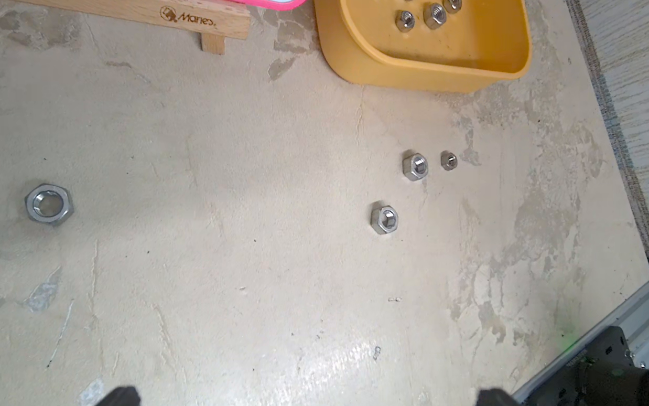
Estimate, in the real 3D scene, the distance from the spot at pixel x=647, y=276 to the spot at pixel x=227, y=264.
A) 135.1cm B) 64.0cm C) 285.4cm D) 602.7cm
B
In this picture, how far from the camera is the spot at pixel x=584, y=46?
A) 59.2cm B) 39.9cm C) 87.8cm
A
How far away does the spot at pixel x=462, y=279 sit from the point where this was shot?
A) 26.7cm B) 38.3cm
B
